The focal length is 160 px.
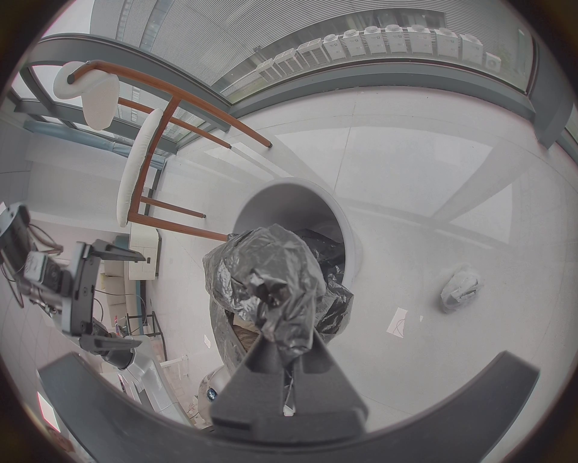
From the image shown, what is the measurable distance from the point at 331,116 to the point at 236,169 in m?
0.482

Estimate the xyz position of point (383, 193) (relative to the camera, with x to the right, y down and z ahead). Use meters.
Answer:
(0.232, -0.094, 0.342)

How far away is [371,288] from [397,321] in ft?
0.328

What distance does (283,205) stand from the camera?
27.7 cm

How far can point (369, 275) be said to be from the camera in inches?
13.38

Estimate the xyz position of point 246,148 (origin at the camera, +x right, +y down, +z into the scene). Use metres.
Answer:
(-0.201, -0.398, 0.685)

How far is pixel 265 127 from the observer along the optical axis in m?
0.632

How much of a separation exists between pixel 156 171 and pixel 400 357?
3240 millimetres

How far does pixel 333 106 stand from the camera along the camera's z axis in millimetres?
443

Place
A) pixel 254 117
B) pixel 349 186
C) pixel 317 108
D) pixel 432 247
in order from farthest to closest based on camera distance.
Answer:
pixel 254 117, pixel 317 108, pixel 349 186, pixel 432 247

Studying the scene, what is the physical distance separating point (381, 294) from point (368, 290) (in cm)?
3.2

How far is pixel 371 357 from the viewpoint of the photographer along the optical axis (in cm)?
29.6

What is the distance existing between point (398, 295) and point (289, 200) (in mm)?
316

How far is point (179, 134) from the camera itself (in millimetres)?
1366

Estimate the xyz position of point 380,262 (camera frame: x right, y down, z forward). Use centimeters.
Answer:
(21.3, 7.1, 33.0)

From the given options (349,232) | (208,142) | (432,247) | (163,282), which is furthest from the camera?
(163,282)

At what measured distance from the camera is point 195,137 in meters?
1.204

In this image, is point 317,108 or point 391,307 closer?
point 391,307

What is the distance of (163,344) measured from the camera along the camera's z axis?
1.343 meters

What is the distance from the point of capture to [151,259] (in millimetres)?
1397

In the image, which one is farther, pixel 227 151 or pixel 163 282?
pixel 163 282

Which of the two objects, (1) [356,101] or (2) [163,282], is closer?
(1) [356,101]

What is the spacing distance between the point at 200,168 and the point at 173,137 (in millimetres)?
1116
